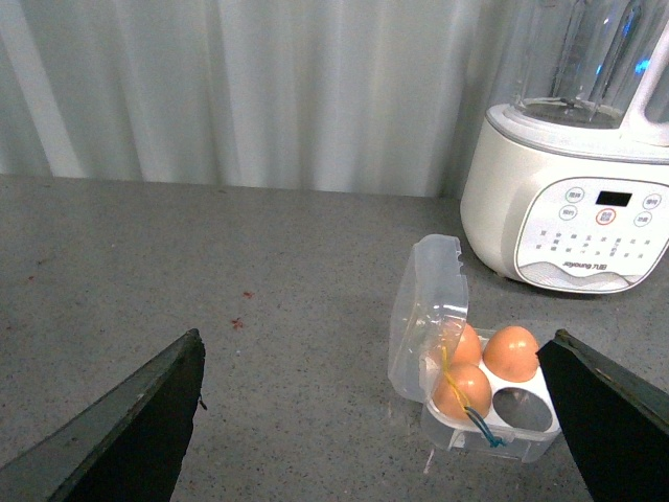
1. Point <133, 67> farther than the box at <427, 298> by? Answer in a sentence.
Seen from the camera, point <133, 67> lies further off than the box at <427, 298> by about 36.0cm.
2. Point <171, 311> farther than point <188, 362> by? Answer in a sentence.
Seen from the camera, point <171, 311> lies further off than point <188, 362> by about 33.4cm.
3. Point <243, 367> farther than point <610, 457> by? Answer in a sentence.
Seen from the camera, point <243, 367> lies further off than point <610, 457> by about 28.6cm.
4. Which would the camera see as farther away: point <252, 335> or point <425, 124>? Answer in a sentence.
Of the two, point <252, 335> and point <425, 124>, the farther is point <425, 124>.
